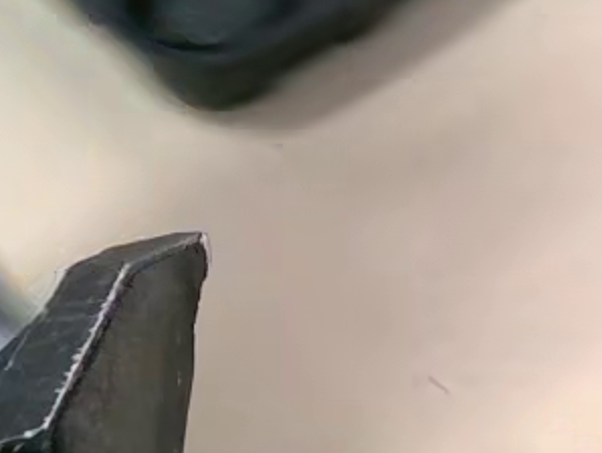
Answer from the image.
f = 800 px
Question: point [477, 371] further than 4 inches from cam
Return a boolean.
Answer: True

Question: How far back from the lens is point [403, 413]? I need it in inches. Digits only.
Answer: 7.8

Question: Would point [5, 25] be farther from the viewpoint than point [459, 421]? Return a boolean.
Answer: True

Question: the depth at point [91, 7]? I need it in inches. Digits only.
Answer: 9.7

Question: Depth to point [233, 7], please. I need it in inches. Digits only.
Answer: 9.6

